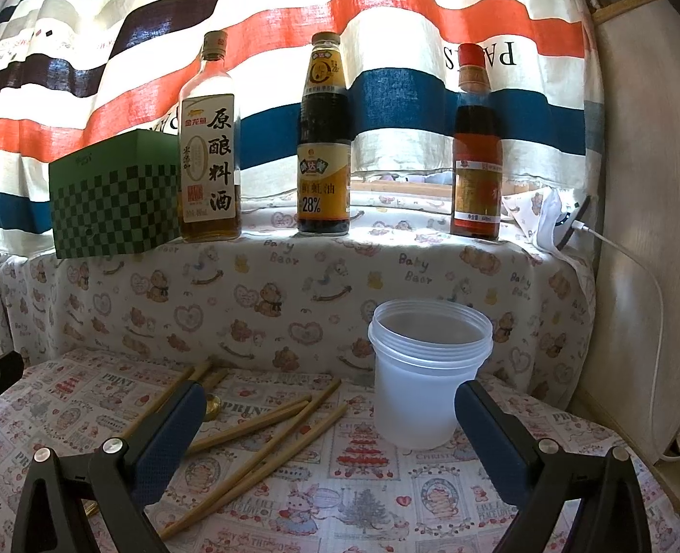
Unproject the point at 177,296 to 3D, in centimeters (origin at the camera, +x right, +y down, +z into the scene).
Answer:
(-18.0, 2.0, 29.4)

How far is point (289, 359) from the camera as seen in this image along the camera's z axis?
31.5 centimetres

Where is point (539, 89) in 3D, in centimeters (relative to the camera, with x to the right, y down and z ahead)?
(23.6, -22.5, 24.0)

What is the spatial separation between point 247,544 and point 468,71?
0.494 meters

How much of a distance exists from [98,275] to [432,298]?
1.297ft

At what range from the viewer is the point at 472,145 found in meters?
0.299

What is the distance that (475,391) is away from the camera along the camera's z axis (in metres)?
0.089

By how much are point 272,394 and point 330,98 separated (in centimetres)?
31.5

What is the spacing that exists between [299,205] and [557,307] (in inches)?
12.95

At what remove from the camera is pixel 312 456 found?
0.667ft

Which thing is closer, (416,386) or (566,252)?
(416,386)

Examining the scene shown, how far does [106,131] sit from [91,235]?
18.7 centimetres

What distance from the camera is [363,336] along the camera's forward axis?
30.5 centimetres

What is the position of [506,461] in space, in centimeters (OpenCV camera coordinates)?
(4.6, 4.9, 6.0)

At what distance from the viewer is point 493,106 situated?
283 mm

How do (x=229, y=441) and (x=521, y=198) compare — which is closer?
(x=229, y=441)

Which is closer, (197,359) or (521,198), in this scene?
(197,359)

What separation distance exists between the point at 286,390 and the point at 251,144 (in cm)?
28.2

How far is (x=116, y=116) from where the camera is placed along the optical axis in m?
0.297

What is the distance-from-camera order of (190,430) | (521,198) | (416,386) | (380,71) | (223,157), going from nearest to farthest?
(190,430), (416,386), (380,71), (223,157), (521,198)

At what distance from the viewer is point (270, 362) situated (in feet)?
1.037

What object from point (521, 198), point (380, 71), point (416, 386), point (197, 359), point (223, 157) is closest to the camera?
point (416, 386)

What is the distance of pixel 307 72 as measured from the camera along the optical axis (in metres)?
0.275
